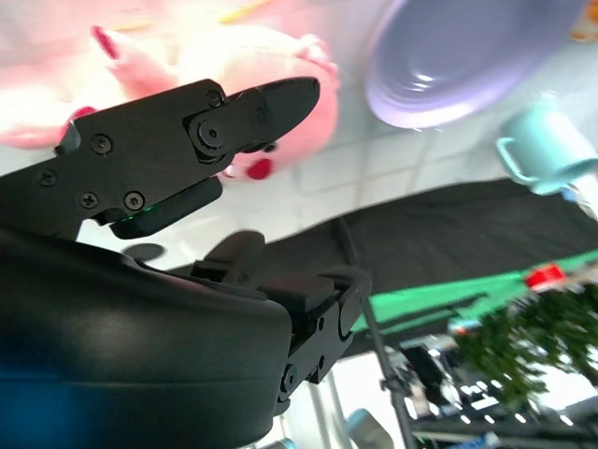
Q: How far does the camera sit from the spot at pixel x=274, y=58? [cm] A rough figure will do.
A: 22
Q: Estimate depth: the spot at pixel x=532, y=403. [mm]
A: 4218
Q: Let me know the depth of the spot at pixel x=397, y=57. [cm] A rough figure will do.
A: 33
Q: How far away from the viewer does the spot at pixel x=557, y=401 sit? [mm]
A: 4126
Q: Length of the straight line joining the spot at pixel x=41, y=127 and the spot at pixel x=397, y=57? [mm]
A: 295
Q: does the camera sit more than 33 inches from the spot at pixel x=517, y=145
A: no
